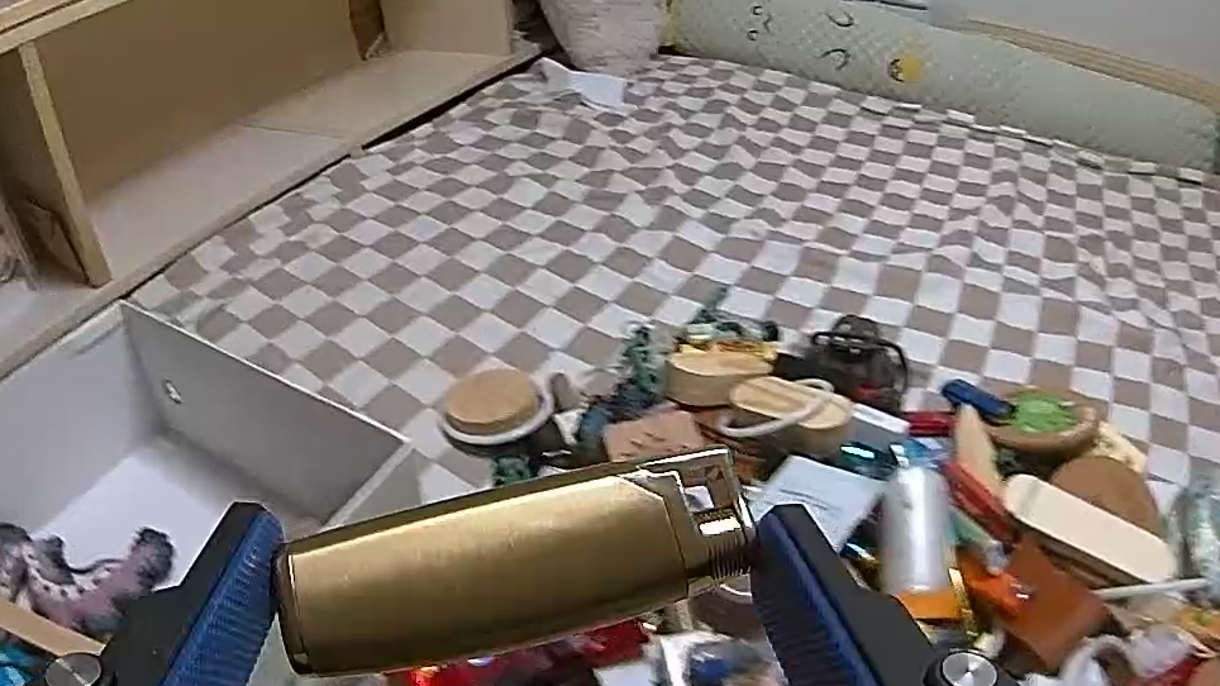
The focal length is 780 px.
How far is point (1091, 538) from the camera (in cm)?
36.7
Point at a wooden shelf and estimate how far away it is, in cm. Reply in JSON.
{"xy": [210, 74], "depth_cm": 97.7}
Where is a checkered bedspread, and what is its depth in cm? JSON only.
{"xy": [892, 200], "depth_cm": 78.2}
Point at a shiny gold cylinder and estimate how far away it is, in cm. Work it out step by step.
Position in the image: (513, 561)
Edges: (496, 488), (533, 645)
Span in the image = √((533 - 496)² + (645 - 488)²) = 161 px
Physical span ≈ 2.3 cm
Depth = focal length · physical span / span in the image = 780 · 2.3 / 161 = 11.1 cm
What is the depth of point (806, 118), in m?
0.967
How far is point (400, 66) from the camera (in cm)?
116.0
